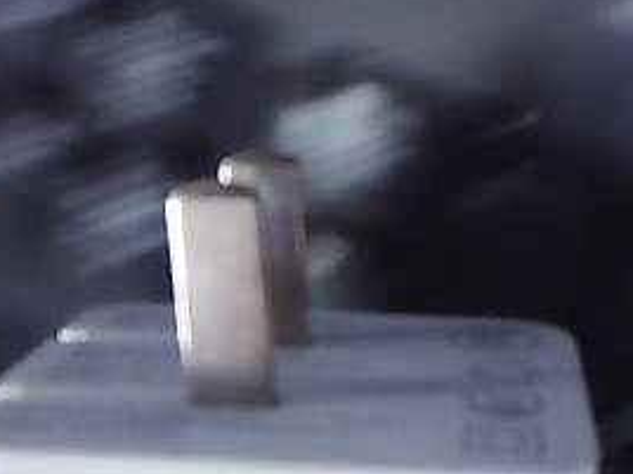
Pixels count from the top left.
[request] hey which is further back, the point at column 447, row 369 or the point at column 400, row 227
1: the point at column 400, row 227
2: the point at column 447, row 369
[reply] 1
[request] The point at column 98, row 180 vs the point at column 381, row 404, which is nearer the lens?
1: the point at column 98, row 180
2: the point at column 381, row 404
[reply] 2
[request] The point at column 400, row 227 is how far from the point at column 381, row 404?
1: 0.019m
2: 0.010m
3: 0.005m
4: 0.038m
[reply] 4
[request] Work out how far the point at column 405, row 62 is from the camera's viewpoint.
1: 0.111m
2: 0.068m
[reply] 1
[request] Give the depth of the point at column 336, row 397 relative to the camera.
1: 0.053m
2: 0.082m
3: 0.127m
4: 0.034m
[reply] 2
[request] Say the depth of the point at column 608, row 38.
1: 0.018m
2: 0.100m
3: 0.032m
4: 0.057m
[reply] 2
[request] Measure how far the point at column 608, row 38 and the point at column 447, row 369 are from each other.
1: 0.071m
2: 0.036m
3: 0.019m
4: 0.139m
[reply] 2
